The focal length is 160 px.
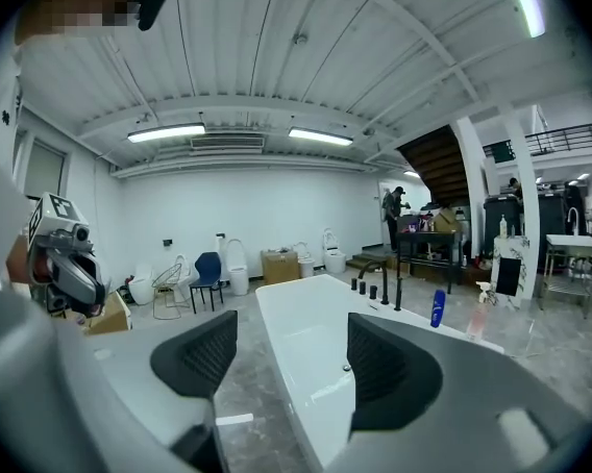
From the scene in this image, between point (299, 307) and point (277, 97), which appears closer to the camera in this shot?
point (299, 307)

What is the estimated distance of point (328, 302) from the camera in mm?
1391

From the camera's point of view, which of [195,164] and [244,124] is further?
[195,164]

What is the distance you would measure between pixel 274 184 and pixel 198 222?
1.887m

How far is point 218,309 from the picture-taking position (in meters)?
2.109

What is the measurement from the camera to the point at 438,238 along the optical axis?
6.067ft

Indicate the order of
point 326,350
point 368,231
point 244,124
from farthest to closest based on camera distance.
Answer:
point 368,231, point 244,124, point 326,350

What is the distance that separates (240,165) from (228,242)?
1.710 meters

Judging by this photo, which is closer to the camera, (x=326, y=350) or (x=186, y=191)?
(x=326, y=350)

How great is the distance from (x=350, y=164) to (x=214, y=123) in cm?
314.0

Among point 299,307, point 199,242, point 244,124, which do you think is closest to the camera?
point 299,307

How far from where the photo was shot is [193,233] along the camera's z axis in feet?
9.806

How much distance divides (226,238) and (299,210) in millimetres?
1786

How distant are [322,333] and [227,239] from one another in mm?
2721

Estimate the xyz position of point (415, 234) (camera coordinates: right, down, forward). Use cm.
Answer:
(193.2, -3.0, 221.6)

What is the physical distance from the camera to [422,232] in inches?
82.23

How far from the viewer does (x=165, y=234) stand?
2.782m

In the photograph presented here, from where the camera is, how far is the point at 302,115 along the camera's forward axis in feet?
6.482

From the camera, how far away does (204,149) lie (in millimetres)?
2465

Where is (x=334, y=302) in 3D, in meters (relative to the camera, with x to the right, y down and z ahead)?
(0.339, 0.587, 1.319)

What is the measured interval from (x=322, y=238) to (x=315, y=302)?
2.584 m

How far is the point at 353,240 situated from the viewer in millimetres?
4280

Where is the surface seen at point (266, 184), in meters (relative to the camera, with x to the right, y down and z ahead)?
(-0.678, -1.187, 3.490)
